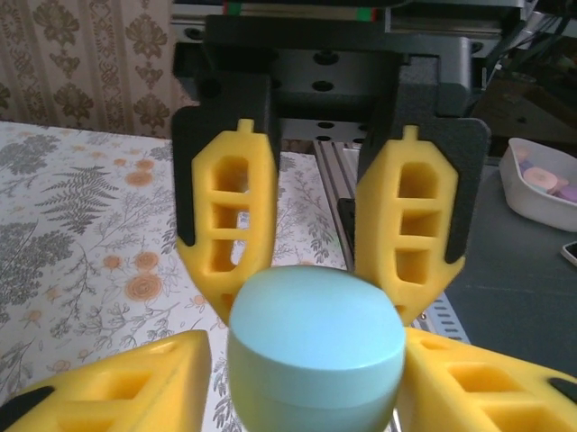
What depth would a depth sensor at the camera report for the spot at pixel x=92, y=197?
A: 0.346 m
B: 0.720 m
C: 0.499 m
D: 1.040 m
C
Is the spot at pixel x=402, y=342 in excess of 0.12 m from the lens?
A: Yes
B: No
B
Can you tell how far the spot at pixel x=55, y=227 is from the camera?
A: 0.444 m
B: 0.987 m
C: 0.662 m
A
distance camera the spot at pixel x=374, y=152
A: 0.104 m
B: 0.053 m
A
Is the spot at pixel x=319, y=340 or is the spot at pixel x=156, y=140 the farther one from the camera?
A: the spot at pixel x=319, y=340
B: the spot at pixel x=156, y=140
B
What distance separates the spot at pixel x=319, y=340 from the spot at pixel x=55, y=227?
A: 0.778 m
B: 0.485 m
B
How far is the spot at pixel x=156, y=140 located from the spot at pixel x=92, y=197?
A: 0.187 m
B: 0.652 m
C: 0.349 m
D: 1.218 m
A
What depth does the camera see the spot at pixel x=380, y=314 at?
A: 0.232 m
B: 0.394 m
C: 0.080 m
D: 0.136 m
C
